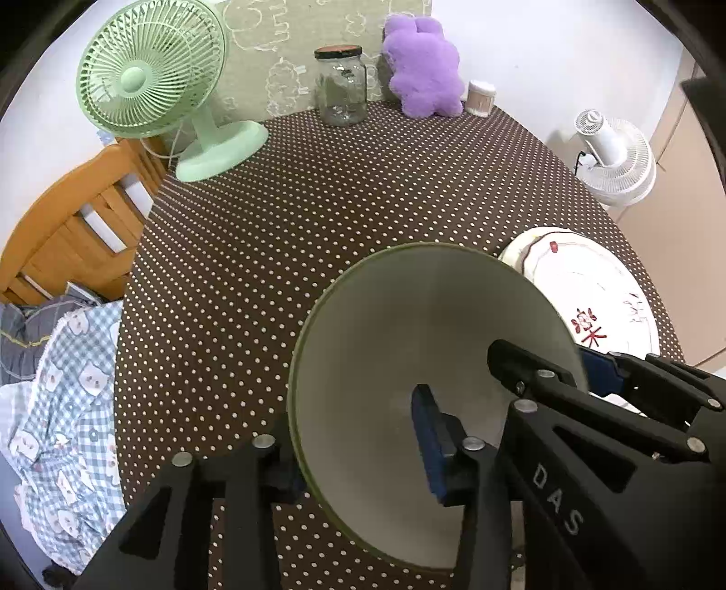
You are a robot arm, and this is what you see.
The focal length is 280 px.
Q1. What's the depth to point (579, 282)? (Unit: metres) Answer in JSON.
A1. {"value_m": 0.207}

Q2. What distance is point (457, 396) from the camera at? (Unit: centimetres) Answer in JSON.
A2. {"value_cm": 12.2}

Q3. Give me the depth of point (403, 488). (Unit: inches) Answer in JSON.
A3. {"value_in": 3.8}

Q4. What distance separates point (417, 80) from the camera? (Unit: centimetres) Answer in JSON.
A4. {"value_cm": 33.0}

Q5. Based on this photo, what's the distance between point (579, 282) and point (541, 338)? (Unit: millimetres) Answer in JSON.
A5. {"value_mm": 164}

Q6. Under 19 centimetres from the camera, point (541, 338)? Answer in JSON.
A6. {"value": true}

